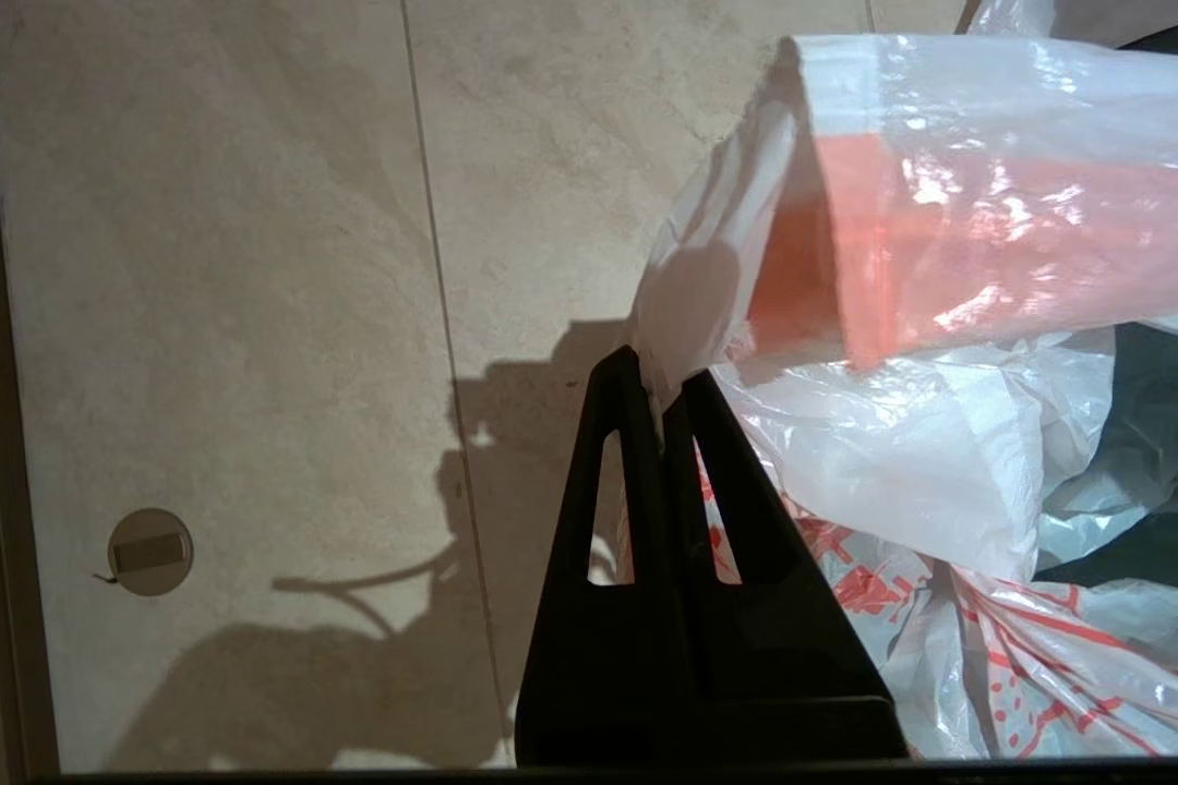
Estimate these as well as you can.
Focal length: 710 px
the small round floor fitting near (151, 551) grip opening = 0.059 m.
lens-to-small round floor fitting near (151, 551) distance = 0.473 m.
